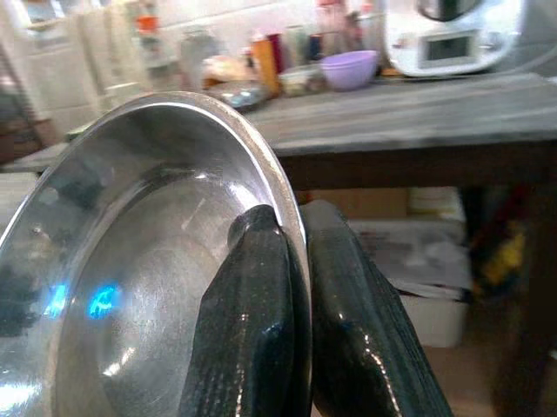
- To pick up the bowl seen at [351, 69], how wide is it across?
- 125 mm
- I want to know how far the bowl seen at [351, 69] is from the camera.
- 861 mm
